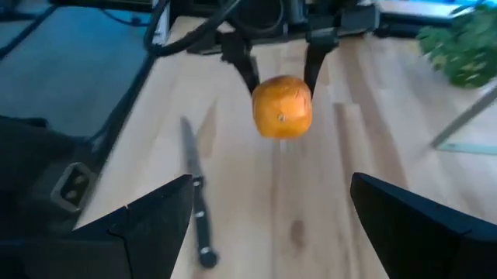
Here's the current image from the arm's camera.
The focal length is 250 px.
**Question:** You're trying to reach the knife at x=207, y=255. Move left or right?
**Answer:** left

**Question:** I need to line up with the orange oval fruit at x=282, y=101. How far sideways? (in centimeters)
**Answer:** right by 1.3 cm

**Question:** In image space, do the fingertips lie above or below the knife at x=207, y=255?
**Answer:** above

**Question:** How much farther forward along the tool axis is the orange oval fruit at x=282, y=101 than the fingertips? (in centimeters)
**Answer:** 11.1 cm

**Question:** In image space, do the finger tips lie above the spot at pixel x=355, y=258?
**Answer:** yes

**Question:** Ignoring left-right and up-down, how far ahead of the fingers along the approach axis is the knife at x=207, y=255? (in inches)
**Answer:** 4.2 in

